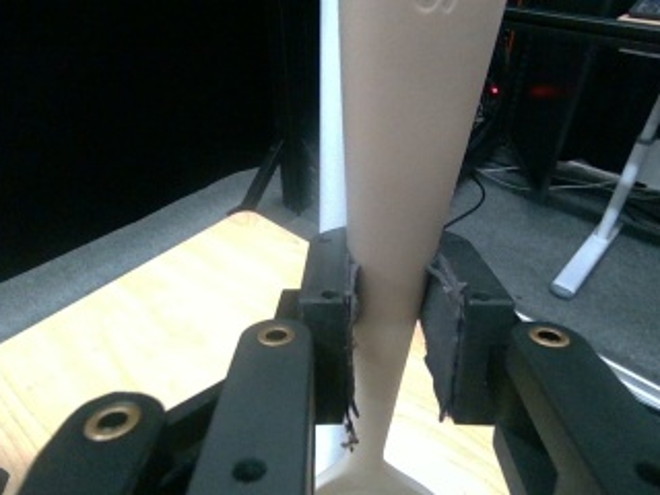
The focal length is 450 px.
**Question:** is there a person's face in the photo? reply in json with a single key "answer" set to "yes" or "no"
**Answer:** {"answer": "no"}

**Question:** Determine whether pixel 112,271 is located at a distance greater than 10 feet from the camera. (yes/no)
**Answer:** No

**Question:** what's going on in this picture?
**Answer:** a black two-fingered gripper is closed around a smooth beige object that narrows towards the bottom, above a light wooden surface with grey carpet behind it.

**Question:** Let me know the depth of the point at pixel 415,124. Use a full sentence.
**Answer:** Seen from the camera, the point at pixel 415,124 lies at a depth of 0.2 feet.

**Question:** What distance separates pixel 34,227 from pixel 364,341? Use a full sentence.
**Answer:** Measured point to point, pixel 34,227 and pixel 364,341 are 4.6 feet apart.

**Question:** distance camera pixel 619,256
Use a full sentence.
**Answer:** As far as I can tell, pixel 619,256 is 4.9 feet from the camera.

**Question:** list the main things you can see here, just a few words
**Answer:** black gripper, beige tapered object, light wooden surface, grey carpet, metal leg, cables

